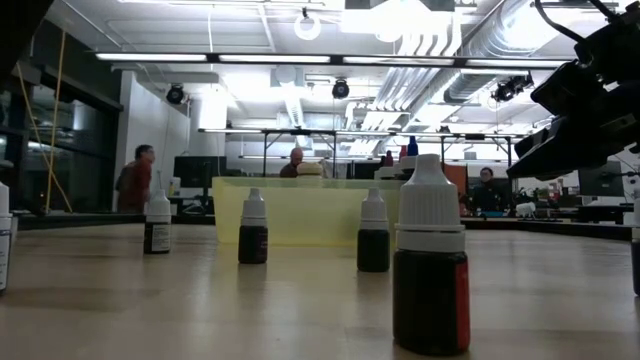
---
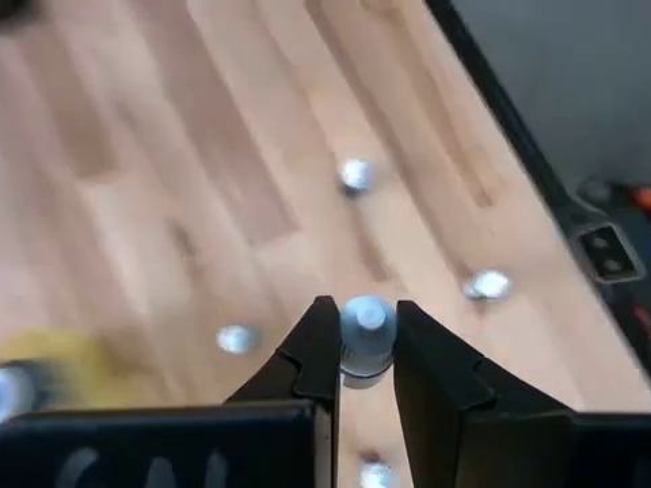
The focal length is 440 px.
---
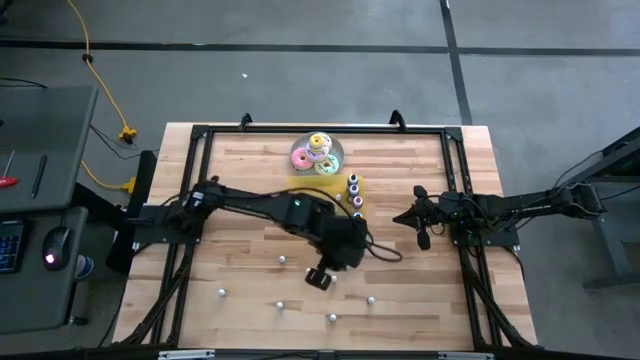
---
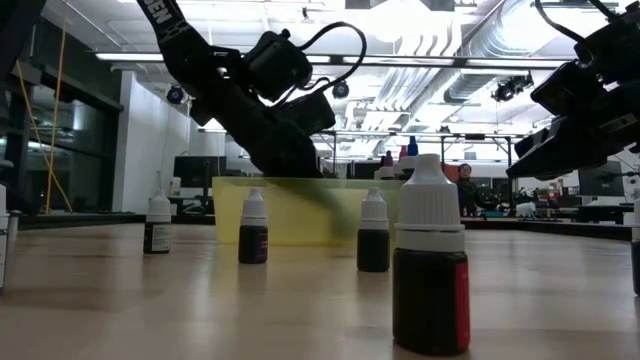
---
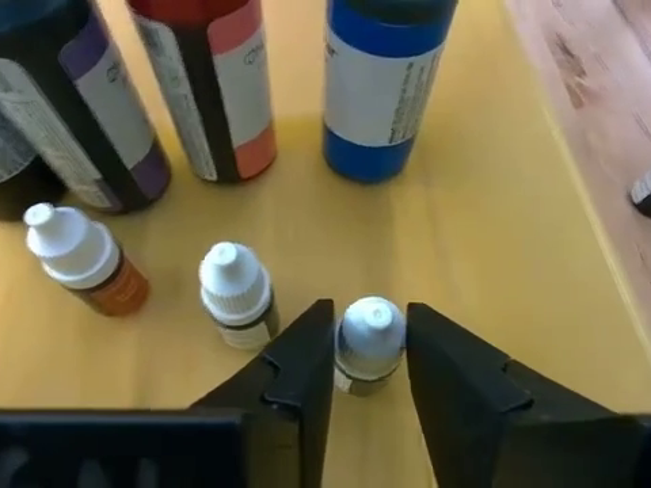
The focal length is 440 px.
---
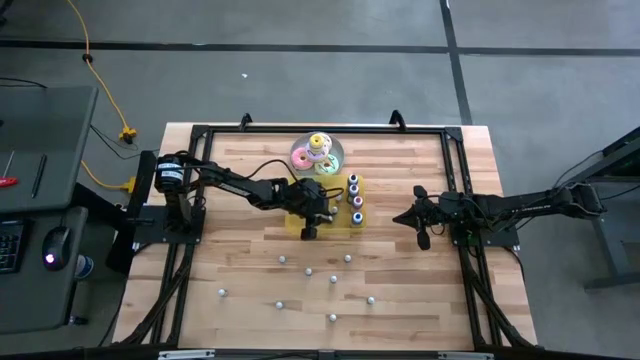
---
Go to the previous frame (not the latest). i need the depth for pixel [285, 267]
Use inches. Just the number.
6.0
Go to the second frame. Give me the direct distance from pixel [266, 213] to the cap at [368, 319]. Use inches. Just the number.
9.5
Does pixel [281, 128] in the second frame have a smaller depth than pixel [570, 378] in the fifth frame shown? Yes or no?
no
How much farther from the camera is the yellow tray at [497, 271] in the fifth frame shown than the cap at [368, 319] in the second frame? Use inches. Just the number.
2.1
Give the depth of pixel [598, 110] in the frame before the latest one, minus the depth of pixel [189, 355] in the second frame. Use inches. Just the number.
-4.7
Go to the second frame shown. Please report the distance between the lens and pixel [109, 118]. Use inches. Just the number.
13.4
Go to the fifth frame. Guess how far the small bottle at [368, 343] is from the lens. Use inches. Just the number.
3.9
